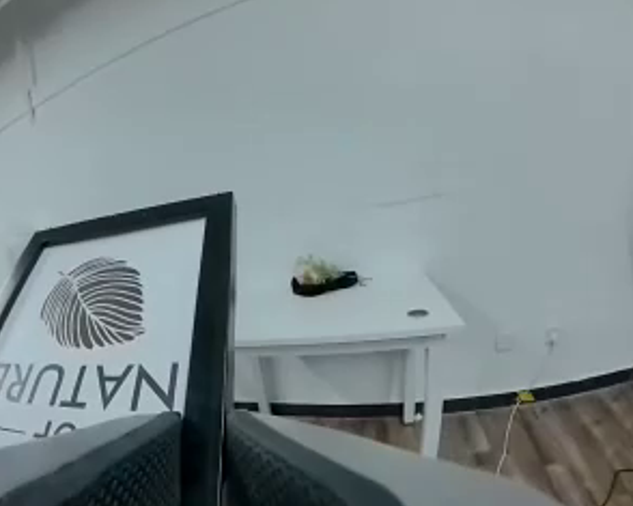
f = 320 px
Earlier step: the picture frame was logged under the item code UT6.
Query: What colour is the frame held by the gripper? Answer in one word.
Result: Black
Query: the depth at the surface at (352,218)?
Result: 1.53 meters
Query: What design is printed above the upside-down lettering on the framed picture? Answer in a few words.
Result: A striped leaf
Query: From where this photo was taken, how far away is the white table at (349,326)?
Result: 1.08 meters
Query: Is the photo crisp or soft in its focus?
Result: The photo is rather soft, with fine details slightly blurred.
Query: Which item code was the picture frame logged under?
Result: The picture frame was logged under the item code UT6.
